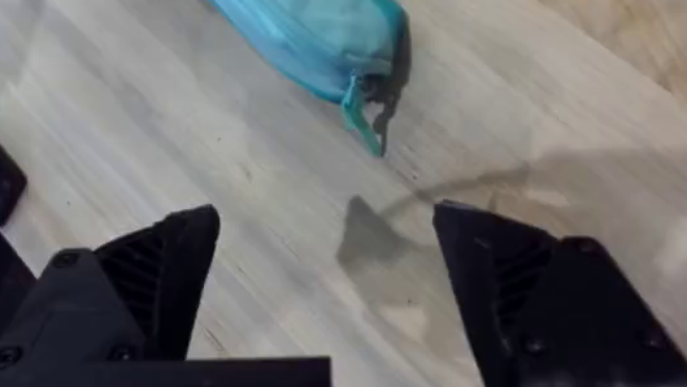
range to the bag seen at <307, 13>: 25 centimetres
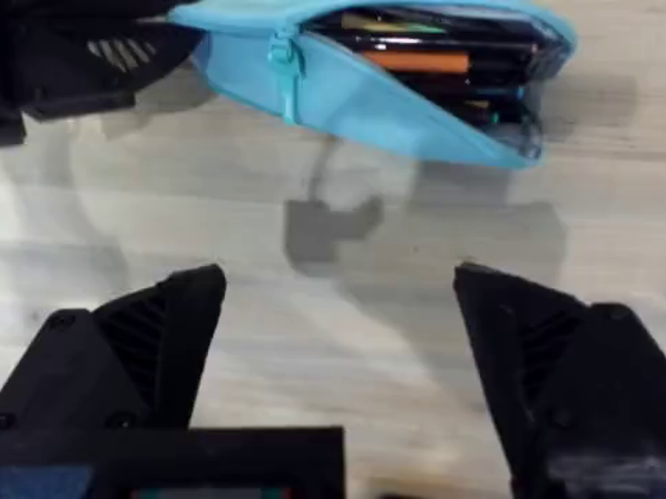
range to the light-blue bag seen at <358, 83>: 27 centimetres
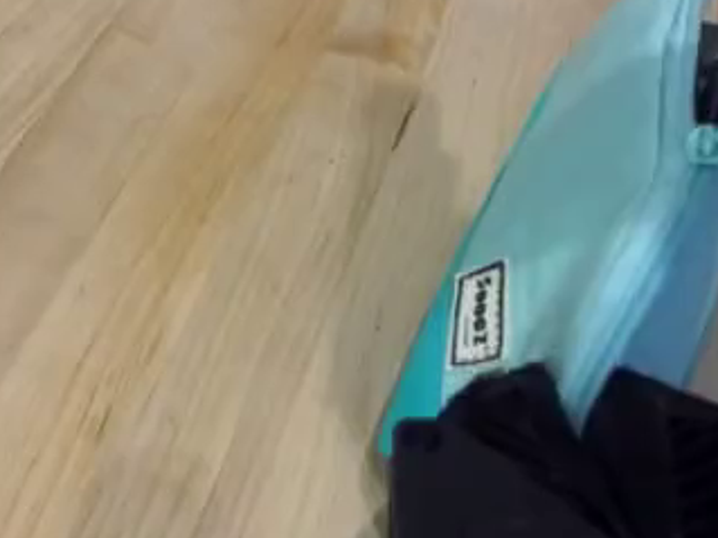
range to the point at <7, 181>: 31 centimetres
